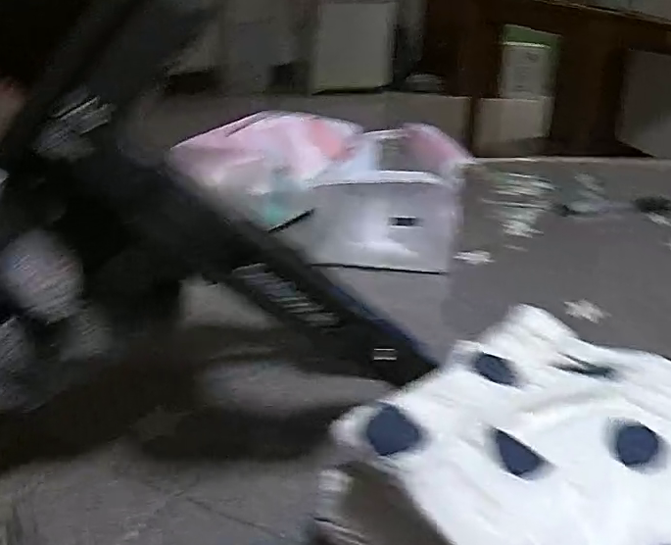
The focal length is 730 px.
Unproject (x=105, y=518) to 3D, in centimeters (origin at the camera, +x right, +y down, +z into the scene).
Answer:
(-8.5, 8.3, 24.2)

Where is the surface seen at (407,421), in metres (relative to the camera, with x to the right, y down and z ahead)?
(0.020, 0.042, 0.203)

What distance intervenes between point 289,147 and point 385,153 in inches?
3.33

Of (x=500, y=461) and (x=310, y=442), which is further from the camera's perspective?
(x=310, y=442)

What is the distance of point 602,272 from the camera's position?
43.7 cm

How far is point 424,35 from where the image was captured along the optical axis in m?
4.825

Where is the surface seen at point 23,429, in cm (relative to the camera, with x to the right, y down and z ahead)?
(-13.7, 6.0, 29.0)

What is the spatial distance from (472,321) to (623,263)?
0.149 meters

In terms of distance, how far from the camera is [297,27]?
4.666 meters

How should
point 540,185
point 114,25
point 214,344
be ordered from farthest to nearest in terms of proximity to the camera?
point 540,185 > point 214,344 > point 114,25

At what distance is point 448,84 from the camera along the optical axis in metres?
4.609

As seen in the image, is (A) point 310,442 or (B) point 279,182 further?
(B) point 279,182

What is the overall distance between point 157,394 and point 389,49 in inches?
178.10

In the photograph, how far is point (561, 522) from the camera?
0.173 meters

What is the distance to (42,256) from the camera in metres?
0.233

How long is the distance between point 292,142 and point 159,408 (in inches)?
9.50

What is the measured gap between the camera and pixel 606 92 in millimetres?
3029

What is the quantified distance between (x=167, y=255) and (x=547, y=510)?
0.144 metres

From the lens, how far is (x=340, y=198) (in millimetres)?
425

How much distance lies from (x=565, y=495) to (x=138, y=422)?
18.3 centimetres

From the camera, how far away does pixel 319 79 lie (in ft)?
14.825

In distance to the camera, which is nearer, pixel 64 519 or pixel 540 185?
pixel 64 519

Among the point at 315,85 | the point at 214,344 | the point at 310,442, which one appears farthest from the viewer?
the point at 315,85
